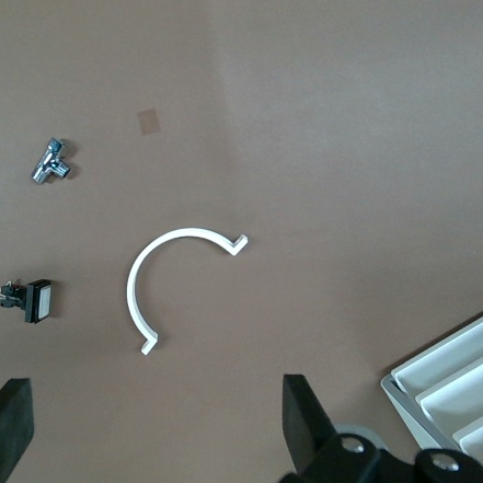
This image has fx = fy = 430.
**Please say if the white curved strip seen at 145,255 is on the left or right of the tool.**
left

**how far forward must the claw go to be level with the white curved strip seen at 145,255
In inches, please. Leave out the unit.**
14.8

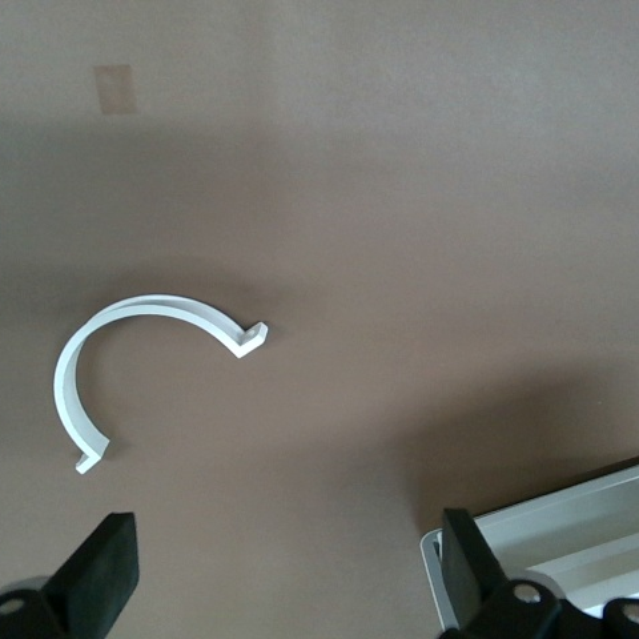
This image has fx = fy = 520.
**Please say if the white C-shaped clip seen at 87,336 is on the left or right of the tool.**
left

**how far forward must the claw go to be level with the white C-shaped clip seen at 87,336
In inches, please. Leave out the unit.**
8.8

